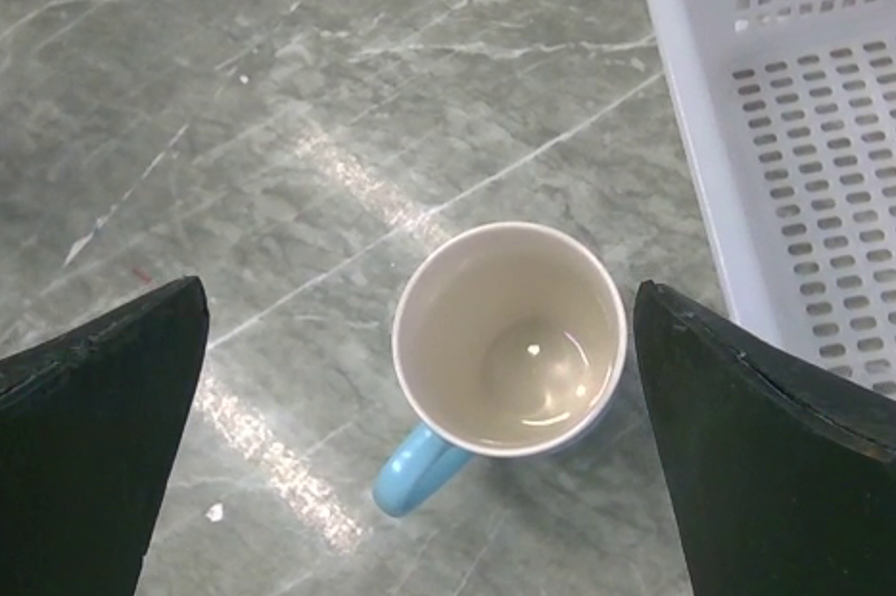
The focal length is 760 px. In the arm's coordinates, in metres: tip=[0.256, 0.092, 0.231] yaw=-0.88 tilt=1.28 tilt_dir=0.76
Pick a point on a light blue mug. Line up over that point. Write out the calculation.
Light blue mug: at (511, 324)
Going straight down, the gripper lands at: (537, 422)
Gap right in the picture ≈ -0.010 m
Gap up in the picture ≈ 0.042 m
Picture right, in the arm's axes = (cos(yaw), sin(yaw)) = (cos(-0.88), sin(-0.88)) = (0.637, -0.771)
Picture up, in the arm's axes = (-sin(yaw), cos(yaw)) = (0.771, 0.637)
Move = gap right · picture right + gap up · picture up = -0.010 · (0.637, -0.771) + 0.042 · (0.771, 0.637) = (0.026, 0.034) m
Goal = tip + move = (0.256, 0.092) + (0.026, 0.034) = (0.282, 0.126) m
Distance to move = √(0.026² + 0.034²) = 0.043 m
Lined up to begin with (within 0.02 m)? 0.043 ≥ 0.02, so no
